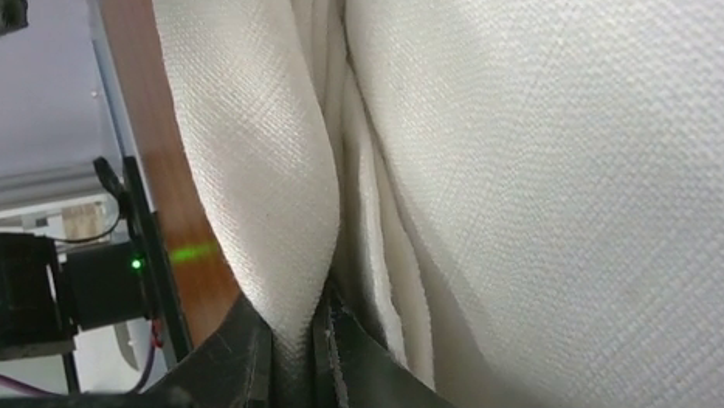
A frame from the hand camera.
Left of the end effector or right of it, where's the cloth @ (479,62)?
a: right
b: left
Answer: a: right
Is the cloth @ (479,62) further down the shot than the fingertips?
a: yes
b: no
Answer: b: no
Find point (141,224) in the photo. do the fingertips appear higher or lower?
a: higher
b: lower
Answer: b: lower
